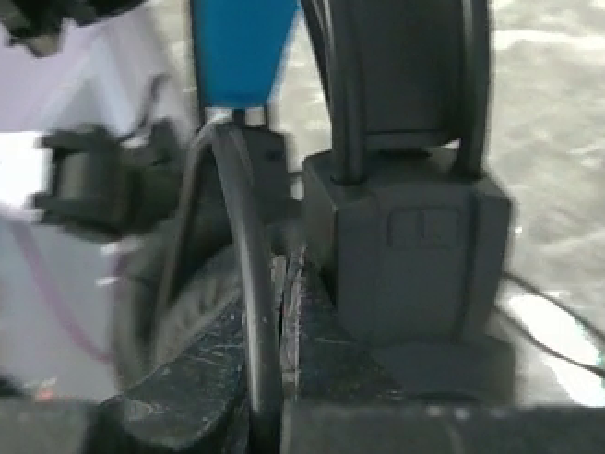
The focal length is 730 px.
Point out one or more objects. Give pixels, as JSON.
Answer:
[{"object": "thin black cable", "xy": [257, 226]}]

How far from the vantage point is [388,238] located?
0.467 feet

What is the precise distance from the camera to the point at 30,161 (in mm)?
549

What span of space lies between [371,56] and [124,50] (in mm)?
704

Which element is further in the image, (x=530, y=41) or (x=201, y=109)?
(x=530, y=41)

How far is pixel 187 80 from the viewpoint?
0.72 meters

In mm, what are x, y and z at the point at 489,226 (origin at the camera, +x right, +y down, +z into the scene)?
(38, 0, 145)

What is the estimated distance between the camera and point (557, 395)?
42.7 centimetres

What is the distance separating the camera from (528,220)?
1.498 feet

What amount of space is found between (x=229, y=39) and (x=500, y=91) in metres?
0.28

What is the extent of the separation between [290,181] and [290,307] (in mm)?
182

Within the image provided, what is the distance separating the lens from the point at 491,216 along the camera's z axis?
145mm

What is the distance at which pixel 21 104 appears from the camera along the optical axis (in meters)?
0.88

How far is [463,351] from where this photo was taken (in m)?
0.15

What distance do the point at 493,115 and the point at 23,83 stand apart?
603 mm

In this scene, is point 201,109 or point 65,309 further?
point 65,309

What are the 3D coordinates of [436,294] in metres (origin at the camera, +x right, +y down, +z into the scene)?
(0.027, 0.014, 0.149)

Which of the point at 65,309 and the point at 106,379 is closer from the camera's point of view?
the point at 106,379
